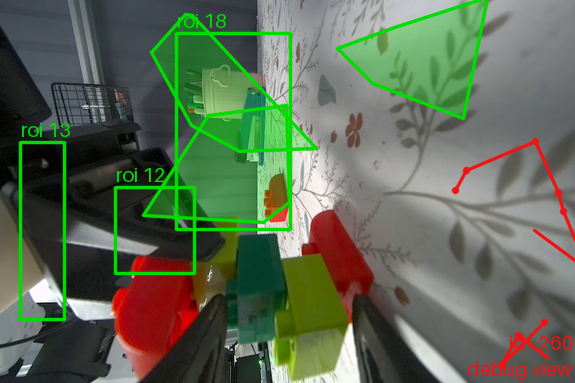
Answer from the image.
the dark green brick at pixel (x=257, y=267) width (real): 1.9 cm
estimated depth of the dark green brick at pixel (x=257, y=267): 9.5 cm
